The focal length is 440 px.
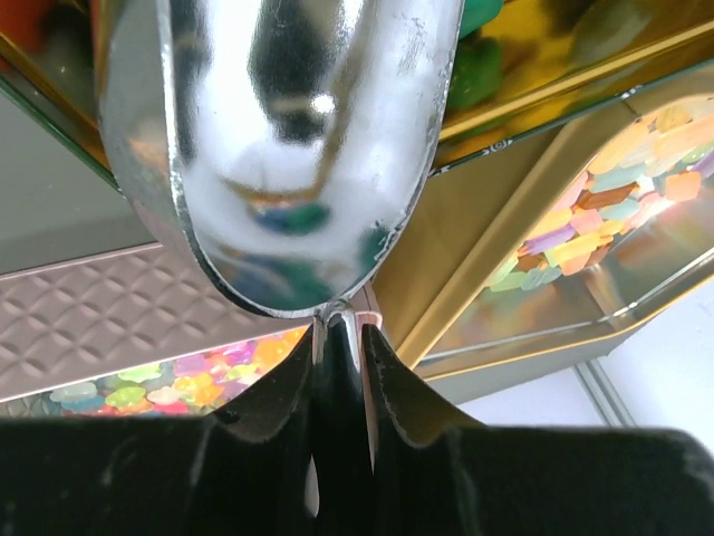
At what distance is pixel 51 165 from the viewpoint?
131mm

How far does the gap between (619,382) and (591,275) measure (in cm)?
46.7

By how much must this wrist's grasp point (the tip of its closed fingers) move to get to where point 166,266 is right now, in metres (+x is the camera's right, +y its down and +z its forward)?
(-0.068, -0.022, 0.015)

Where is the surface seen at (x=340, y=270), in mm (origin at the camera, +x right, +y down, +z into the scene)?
(-3, 0, 84)

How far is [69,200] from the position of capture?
143mm

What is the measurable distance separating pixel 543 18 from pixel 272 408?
0.125m

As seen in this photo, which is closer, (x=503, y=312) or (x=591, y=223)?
(x=591, y=223)

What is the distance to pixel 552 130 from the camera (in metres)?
0.119

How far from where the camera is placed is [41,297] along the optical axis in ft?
0.512

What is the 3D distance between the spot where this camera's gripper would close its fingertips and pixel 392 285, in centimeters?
8.1

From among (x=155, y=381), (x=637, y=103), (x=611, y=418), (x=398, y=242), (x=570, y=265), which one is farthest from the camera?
(x=611, y=418)

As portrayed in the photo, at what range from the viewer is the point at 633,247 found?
29.3 cm

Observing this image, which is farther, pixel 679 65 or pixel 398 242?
pixel 398 242

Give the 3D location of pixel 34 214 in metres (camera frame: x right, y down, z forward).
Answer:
(-0.107, -0.019, 0.144)

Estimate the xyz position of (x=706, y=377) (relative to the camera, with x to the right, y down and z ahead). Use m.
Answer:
(0.417, 0.127, 0.515)

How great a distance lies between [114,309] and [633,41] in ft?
0.590

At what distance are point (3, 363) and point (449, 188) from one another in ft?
0.549

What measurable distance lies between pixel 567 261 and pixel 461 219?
0.160 m

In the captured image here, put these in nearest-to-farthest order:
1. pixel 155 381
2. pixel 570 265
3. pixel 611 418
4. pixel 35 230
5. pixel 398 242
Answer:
pixel 35 230 → pixel 398 242 → pixel 155 381 → pixel 570 265 → pixel 611 418

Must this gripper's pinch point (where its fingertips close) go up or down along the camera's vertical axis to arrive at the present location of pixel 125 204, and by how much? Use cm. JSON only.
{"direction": "up", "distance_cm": 4.3}

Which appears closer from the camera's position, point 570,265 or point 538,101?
point 538,101

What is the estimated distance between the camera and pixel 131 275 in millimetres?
162

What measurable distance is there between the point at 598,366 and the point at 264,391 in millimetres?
747

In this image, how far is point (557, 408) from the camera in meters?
0.684

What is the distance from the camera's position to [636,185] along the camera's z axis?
230 millimetres

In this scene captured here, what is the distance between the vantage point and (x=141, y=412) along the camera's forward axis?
280mm

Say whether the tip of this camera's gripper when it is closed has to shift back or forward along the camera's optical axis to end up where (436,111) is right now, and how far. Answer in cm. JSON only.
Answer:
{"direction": "back", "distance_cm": 6.8}
